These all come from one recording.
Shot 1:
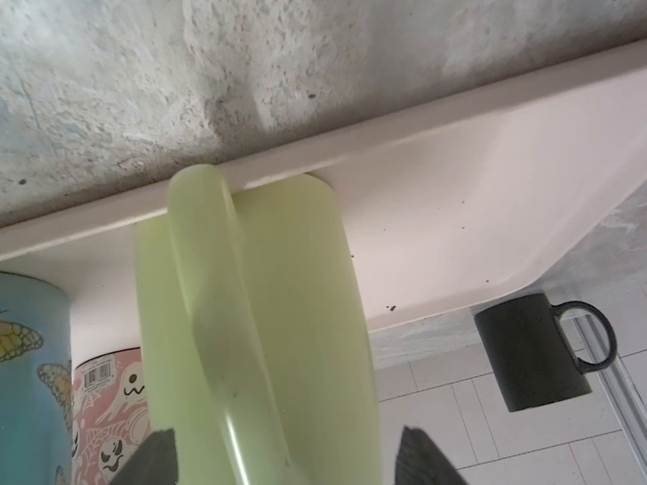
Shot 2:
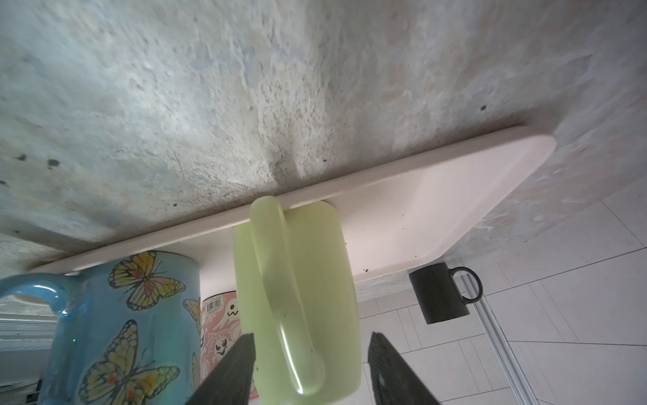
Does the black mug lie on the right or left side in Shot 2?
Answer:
right
